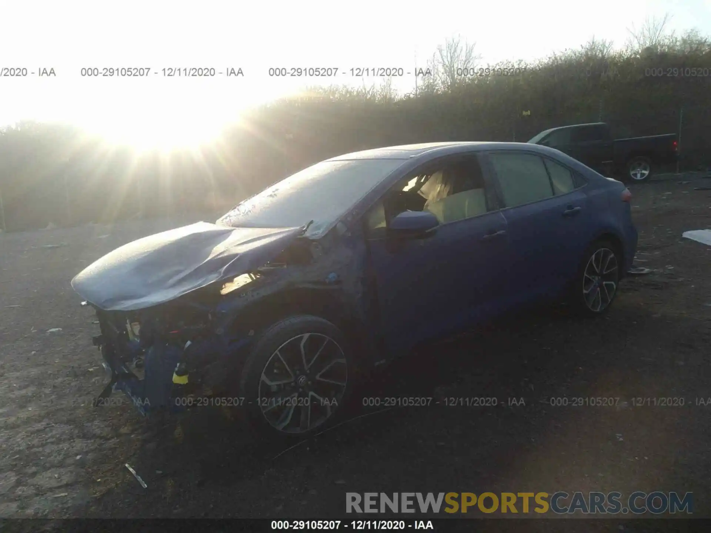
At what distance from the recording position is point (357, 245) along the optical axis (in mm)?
3686

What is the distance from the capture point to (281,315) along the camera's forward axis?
349 centimetres

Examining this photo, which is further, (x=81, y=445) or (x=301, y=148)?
(x=301, y=148)

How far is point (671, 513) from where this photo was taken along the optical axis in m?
2.75

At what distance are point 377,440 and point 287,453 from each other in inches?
20.9

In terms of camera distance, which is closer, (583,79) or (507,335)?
(507,335)

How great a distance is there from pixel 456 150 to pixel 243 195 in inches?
610

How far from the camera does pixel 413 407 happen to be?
3914mm

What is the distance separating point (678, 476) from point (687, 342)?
80.1 inches

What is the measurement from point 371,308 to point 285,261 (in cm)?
63

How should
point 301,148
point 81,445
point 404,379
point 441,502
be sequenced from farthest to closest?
point 301,148
point 404,379
point 81,445
point 441,502

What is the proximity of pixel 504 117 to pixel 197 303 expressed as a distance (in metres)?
21.6

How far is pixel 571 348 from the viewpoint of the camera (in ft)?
15.5

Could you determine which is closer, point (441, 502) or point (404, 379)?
point (441, 502)

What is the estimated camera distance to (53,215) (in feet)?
56.6

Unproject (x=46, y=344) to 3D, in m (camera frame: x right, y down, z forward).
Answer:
(-2.94, 0.74, 5.58)

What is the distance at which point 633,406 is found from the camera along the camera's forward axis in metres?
3.75

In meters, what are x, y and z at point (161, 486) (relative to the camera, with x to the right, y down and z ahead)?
(-1.05, 1.19, 3.16)

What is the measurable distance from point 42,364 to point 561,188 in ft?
15.4

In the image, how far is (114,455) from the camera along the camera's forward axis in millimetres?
3514

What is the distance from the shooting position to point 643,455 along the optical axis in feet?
10.5

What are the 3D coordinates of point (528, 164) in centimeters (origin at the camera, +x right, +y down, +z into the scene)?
(144, -85, 487)

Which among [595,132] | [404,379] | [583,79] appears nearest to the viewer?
[404,379]
